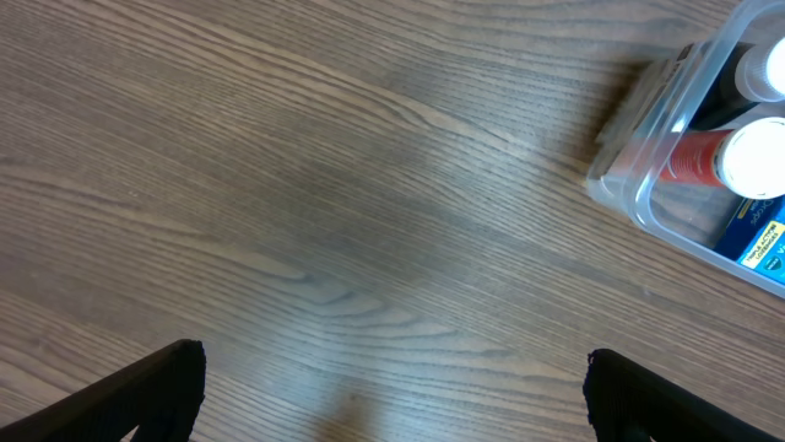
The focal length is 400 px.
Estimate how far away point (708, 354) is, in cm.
32.7
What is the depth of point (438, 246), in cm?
32.4
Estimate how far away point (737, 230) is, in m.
0.30
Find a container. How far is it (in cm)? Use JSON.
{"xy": [682, 210], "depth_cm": 30.9}
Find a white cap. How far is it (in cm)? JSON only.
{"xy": [762, 63], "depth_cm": 18.9}
